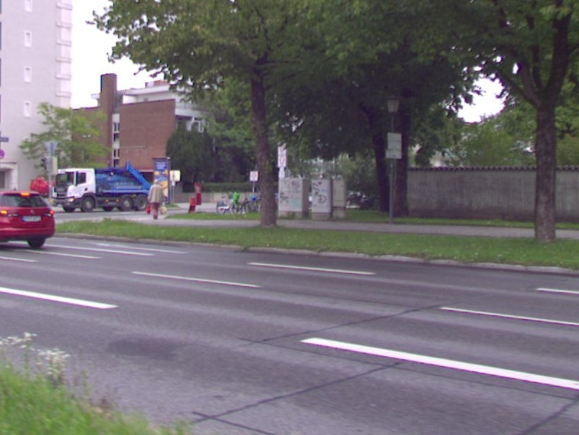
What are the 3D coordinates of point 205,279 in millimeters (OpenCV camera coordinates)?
(-1401, 994, 12632)

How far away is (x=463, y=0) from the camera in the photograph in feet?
52.4

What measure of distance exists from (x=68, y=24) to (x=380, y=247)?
52599 mm

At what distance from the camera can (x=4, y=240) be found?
1754 cm

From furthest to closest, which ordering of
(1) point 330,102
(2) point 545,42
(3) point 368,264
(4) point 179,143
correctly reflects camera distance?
1. (4) point 179,143
2. (1) point 330,102
3. (2) point 545,42
4. (3) point 368,264

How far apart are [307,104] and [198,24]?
641 inches

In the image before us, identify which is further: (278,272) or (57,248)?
(57,248)

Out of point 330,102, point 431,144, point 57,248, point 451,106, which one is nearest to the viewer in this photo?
point 57,248

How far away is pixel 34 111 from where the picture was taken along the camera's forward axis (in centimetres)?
6106

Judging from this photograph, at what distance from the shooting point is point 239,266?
15.4m

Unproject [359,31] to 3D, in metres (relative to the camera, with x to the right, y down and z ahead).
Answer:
(1.77, -4.58, 19.31)

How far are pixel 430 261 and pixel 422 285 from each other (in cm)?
390

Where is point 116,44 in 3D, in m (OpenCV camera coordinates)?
(-4.66, -4.49, 20.04)

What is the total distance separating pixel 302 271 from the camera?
14605 millimetres

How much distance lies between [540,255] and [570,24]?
4.85m

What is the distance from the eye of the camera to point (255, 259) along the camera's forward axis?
56.0ft

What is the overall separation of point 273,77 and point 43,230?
7738 mm

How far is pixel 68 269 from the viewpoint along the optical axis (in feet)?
45.2

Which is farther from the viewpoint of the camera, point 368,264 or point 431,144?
point 431,144

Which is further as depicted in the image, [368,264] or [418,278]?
[368,264]

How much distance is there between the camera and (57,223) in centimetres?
1832

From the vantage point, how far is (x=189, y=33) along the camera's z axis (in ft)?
61.9

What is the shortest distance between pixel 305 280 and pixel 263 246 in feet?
22.1
